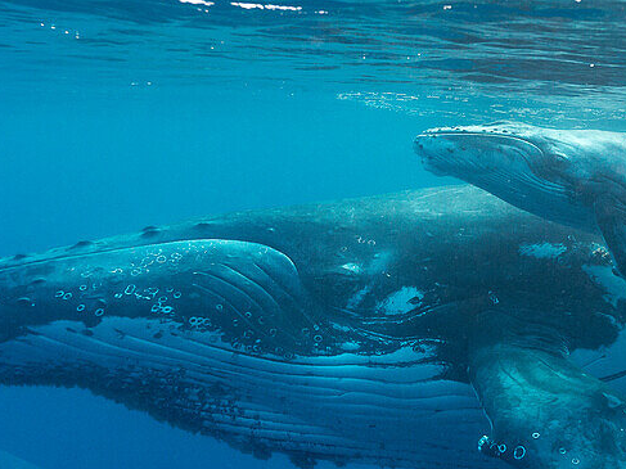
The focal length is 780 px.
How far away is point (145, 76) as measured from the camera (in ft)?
101

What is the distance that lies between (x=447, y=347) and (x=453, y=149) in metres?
1.53

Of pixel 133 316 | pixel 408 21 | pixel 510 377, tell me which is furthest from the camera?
pixel 408 21

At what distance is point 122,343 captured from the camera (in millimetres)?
6113

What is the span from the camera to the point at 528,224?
660cm

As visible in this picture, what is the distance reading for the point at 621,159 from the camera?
5785 millimetres

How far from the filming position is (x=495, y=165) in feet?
18.4

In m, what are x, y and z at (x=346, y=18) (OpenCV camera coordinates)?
(0.69, -4.31, 15.47)

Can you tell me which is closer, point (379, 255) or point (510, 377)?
point (510, 377)

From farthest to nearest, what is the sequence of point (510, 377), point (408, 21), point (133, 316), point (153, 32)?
point (153, 32), point (408, 21), point (133, 316), point (510, 377)

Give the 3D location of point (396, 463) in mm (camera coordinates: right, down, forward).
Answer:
(771, 2070, 7100)

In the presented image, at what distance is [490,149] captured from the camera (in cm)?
546

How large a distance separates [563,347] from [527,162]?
4.76 ft

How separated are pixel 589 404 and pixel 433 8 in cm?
1028

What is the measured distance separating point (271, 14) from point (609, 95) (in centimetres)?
1142

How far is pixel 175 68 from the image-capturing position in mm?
27775

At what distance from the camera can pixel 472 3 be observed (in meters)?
12.8

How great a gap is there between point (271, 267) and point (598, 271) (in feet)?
8.74

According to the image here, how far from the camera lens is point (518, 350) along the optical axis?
17.9 feet

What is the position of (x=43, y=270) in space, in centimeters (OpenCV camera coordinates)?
(-205, 27, 630)

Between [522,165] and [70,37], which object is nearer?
[522,165]

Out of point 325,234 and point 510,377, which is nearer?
point 510,377

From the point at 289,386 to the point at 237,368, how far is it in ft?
1.42
